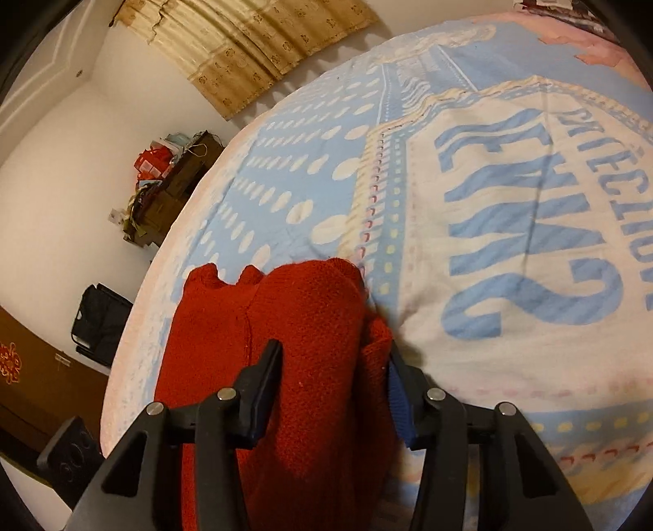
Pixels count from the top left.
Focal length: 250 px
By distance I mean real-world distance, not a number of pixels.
[request] how far is it point (320, 141) to point (484, 264)
A rough figure will do. Reply in plain English.
[reply] Approximately 28 cm.
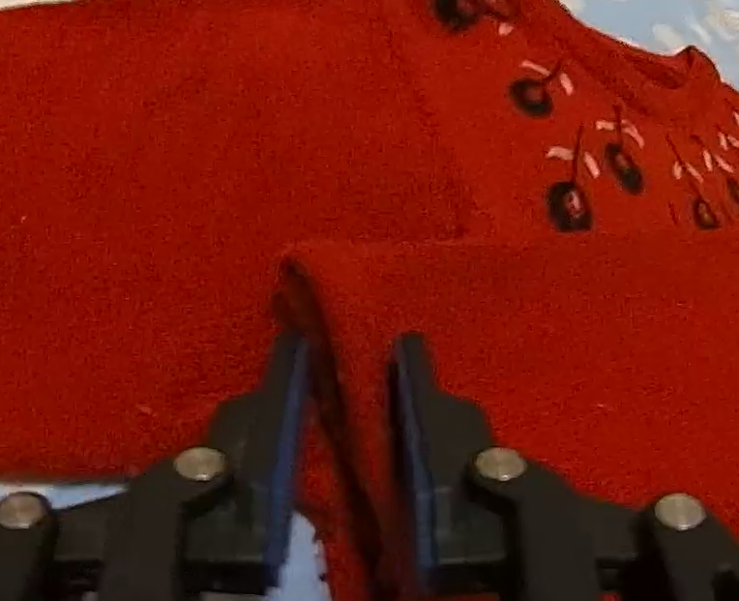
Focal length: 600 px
[request] how far is it point (390, 396) to point (401, 60)
A rough figure will do. Reply in plain English.
[reply] Approximately 13 cm.
